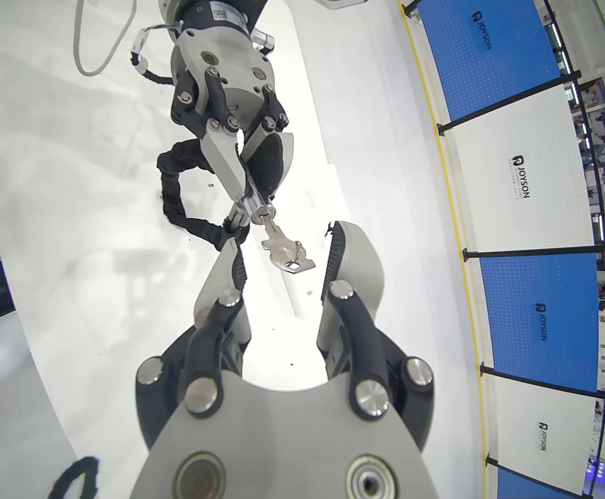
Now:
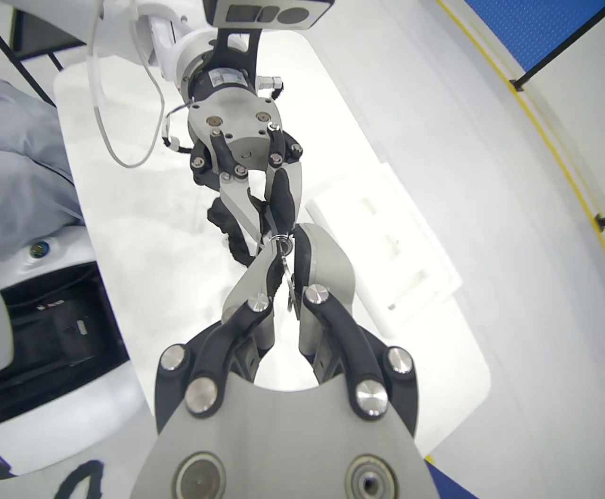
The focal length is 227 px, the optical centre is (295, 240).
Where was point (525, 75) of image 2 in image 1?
[449, 124]
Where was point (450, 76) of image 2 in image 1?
[396, 102]
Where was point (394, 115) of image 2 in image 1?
[344, 118]
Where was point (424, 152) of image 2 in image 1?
[358, 162]
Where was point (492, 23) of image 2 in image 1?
[442, 70]
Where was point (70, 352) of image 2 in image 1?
out of view
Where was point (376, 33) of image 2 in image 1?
[350, 33]
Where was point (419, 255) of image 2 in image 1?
hidden
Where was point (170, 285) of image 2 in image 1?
[80, 232]
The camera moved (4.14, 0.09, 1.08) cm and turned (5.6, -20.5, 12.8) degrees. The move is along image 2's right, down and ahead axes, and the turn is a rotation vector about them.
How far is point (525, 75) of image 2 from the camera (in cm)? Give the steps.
Same point in image 1: (449, 124)
Lens distortion: too large to triangulate
Estimated depth ≈ 189.5 cm
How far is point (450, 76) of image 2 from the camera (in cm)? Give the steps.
Same point in image 1: (396, 102)
Lens distortion: too large to triangulate
Estimated depth ≈ 169.1 cm
